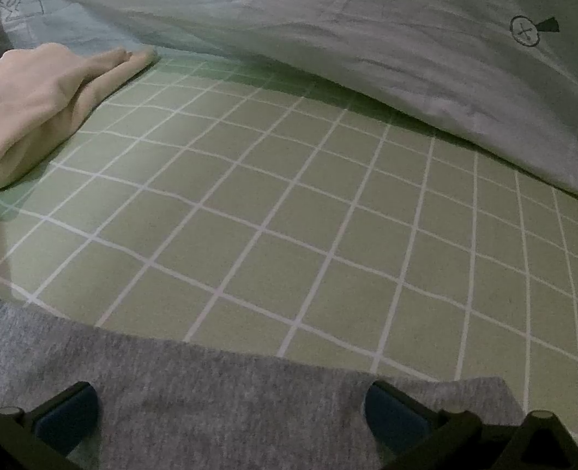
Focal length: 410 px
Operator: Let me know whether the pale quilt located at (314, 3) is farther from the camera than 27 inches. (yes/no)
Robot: No
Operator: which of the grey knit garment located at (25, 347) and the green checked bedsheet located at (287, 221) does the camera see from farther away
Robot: The green checked bedsheet
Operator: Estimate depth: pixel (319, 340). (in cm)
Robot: ~16.7 centimetres
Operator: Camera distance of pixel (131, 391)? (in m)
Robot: ~0.136 metres
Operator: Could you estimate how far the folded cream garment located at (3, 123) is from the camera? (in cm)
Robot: ~21.0 centimetres
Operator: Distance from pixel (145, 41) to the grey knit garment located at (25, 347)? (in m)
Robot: ~0.321 metres
